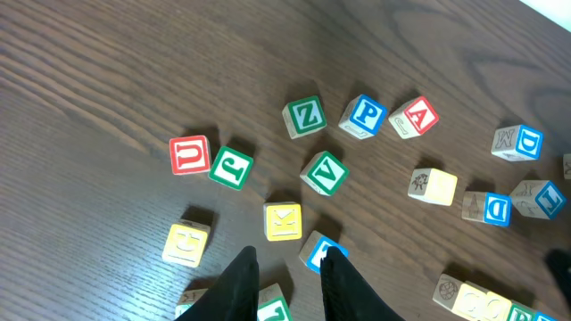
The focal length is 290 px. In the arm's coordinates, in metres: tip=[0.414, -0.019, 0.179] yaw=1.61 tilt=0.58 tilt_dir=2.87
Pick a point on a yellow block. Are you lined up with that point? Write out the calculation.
Yellow block: at (282, 214)
Spot straight below the gripper: (247, 212)
Gap right in the picture ≈ 0.028 m
Gap up in the picture ≈ 0.001 m
Picture right, in the arm's axes = (cos(yaw), sin(yaw)) = (cos(1.61), sin(1.61)) = (-0.039, 0.999)
Picture up, in the arm's axes = (-sin(yaw), cos(yaw)) = (-0.999, -0.039)
Move = gap right * picture right + gap up * picture up = 0.028 * (-0.039, 0.999) + 0.001 * (-0.999, -0.039) = (-0.002, 0.028) m
New position = tip + move = (0.414, -0.019) + (-0.002, 0.028) = (0.412, 0.009) m
Length of the move = sqrt((-0.002)^2 + 0.028^2) = 0.028 m
Lined up (within 0.02 m)? 0.028 >= 0.02, so no
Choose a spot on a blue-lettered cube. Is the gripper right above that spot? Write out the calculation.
Blue-lettered cube: at (538, 200)
Spot straight below the gripper: (247, 212)
Gap right in the picture ≈ 0.297 m
Gap up in the picture ≈ 0.014 m
Picture right, in the arm's axes = (cos(yaw), sin(yaw)) = (cos(1.61), sin(1.61)) = (-0.039, 0.999)
Picture up, in the arm's axes = (-sin(yaw), cos(yaw)) = (-0.999, -0.039)
Move = gap right * picture right + gap up * picture up = 0.297 * (-0.039, 0.999) + 0.014 * (-0.999, -0.039) = (-0.026, 0.296) m
New position = tip + move = (0.414, -0.019) + (-0.026, 0.296) = (0.388, 0.277) m
Length of the move = sqrt((-0.026)^2 + 0.296^2) = 0.297 m
Lined up (within 0.02 m)? 0.297 >= 0.02, so no
